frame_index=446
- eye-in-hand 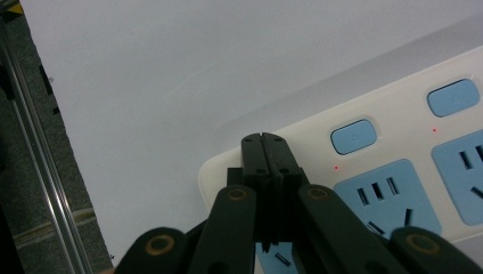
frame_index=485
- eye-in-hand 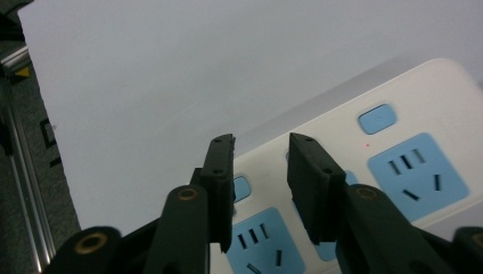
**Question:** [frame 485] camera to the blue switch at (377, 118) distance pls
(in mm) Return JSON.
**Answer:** {"estimate_mm": 127}

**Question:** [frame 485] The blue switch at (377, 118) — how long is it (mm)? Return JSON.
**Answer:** {"estimate_mm": 19}

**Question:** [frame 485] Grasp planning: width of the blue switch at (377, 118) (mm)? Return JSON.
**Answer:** {"estimate_mm": 12}

